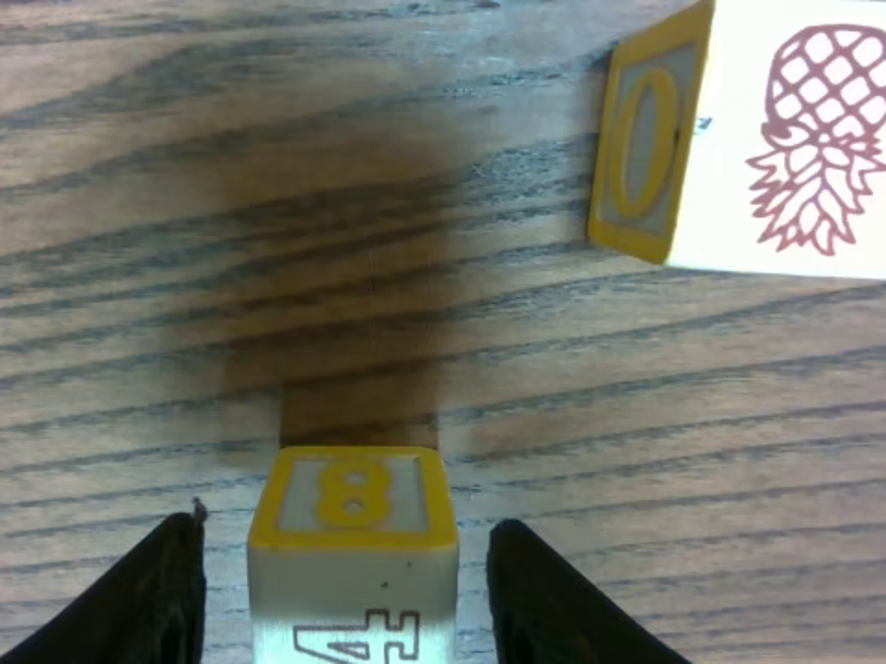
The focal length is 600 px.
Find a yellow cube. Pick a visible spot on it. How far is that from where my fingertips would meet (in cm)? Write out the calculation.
Where the fingertips would meet: at (360, 549), depth: about 9.5 cm
Yellow cube: at (353, 535), depth: about 8.5 cm
Ahead = object depth - fingertip depth = 8.5 - 9.5 = -1.0 cm
Right of the fingertips: about -0.1 cm
Down from the fingertips: about -0.6 cm
Straight-line distance = sqrt(ahead^2 + right^2 + down^2) = sqrt((-1.0)^2 + (-0.1)^2 + (-0.6)^2) = 1.2 cm
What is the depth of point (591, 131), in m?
0.094
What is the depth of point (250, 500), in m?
0.113
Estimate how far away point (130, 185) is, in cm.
9.8
